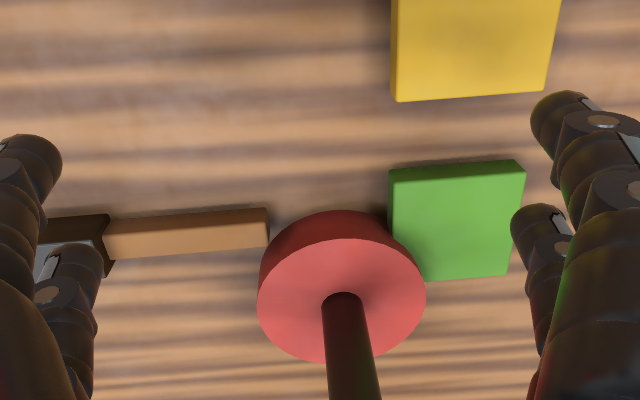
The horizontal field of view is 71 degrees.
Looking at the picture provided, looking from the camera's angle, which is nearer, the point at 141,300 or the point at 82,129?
the point at 82,129

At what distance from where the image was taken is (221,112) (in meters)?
0.238

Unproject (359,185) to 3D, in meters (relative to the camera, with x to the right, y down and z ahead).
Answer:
(0.023, -0.009, 0.266)

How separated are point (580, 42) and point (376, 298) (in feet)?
0.582

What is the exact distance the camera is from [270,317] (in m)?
0.275

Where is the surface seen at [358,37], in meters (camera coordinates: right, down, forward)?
(0.019, -0.081, 0.222)

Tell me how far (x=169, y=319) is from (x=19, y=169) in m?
0.232

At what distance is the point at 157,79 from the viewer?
22.7 cm

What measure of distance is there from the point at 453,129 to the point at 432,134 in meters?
0.012

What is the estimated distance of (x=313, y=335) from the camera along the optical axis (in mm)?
285

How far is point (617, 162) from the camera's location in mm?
85

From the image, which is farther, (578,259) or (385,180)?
(385,180)

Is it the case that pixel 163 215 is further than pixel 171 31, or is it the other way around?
pixel 163 215

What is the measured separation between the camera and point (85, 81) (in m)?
0.225

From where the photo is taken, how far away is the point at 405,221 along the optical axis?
0.259 metres

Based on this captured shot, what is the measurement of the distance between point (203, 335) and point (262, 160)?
147mm

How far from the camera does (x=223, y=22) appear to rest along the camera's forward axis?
0.704 ft

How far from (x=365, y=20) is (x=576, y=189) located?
15.8 cm

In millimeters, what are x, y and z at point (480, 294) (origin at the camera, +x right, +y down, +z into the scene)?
(114, 67, 317)

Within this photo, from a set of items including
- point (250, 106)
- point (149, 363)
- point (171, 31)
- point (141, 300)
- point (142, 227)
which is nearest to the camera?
point (171, 31)

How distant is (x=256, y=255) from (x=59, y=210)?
0.388 ft

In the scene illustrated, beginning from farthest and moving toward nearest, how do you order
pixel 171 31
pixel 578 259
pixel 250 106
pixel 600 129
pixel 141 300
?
pixel 141 300 → pixel 250 106 → pixel 171 31 → pixel 600 129 → pixel 578 259

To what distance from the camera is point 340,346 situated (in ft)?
0.767
